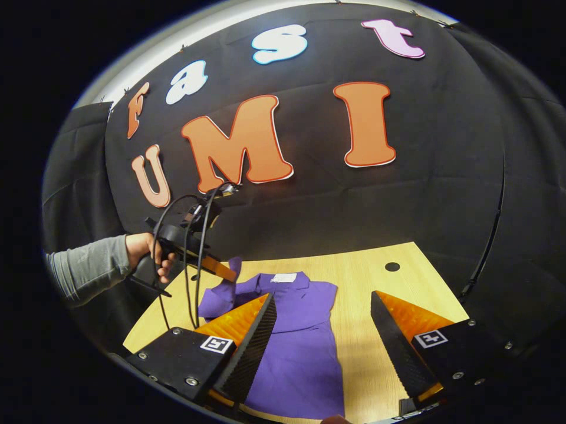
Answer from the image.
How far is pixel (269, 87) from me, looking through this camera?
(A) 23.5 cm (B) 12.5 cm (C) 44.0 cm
C
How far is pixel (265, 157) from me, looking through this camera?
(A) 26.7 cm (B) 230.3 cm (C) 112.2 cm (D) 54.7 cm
D
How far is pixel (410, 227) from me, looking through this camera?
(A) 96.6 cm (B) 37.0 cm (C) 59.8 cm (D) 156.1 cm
C
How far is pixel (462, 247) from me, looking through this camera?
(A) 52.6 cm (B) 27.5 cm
A
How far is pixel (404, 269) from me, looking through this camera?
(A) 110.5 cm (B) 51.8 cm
B
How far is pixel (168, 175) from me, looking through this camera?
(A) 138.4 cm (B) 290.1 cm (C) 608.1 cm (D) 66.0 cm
D
